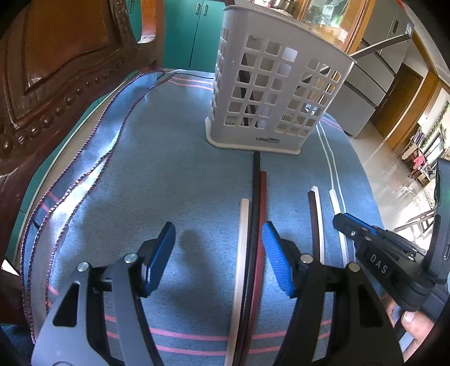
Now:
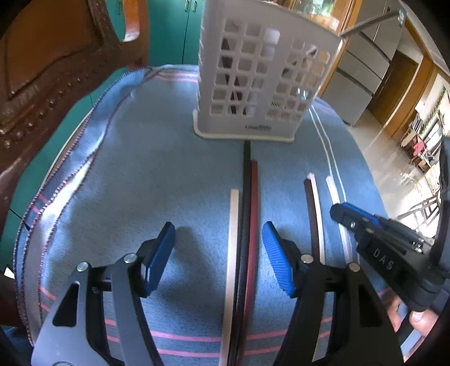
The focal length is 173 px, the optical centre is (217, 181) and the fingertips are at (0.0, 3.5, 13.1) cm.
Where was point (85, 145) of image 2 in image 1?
[97, 145]
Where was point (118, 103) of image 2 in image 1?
[132, 105]
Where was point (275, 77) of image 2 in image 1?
[288, 93]
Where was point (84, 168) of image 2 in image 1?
[98, 169]
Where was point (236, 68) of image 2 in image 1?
[253, 83]
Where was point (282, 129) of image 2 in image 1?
[290, 143]
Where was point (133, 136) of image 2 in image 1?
[147, 140]
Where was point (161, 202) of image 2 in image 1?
[175, 207]
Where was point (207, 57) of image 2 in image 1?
[226, 70]
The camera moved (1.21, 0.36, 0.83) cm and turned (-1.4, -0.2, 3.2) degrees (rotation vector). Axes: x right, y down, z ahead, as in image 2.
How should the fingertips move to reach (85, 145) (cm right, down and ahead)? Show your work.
Match in image 1: (97, 145)
Lens distortion: too large to triangulate
Depth ~ 15.2 cm
Right of the camera ~ -15.1 cm
Down from the camera ~ -4.1 cm
From the fingertips = (right, down, depth) - fingertips = (-15.1, -4.1, 15.2) - (0.0, 3.5, 13.1) = (-15.1, -7.6, 2.1) cm
Between the fingers? no
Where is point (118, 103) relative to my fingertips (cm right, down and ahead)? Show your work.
Match in image 1: (132, 105)
Lens distortion: too large to triangulate
Depth ~ 17.3 cm
Right of the camera ~ -12.3 cm
Down from the camera ~ -9.7 cm
From the fingertips = (right, down, depth) - fingertips = (-12.3, -9.7, 17.3) - (0.0, 3.5, 13.1) = (-12.3, -13.2, 4.2) cm
Between the fingers? no
